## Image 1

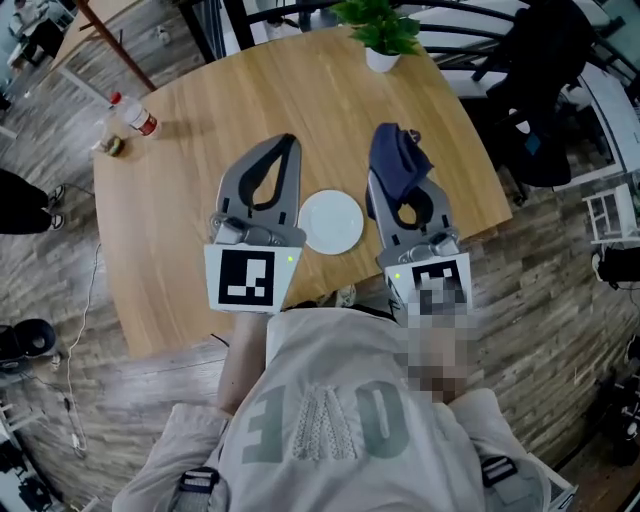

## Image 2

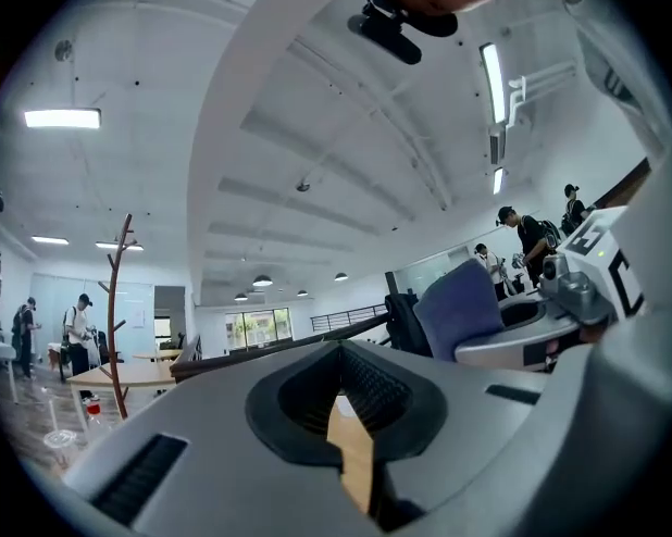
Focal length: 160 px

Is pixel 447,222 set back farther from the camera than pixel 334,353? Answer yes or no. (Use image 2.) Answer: Yes
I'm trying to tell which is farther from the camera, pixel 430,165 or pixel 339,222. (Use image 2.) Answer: Pixel 339,222
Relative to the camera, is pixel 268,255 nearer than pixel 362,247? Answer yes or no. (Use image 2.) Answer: Yes
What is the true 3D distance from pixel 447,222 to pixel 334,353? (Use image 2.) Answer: 570cm
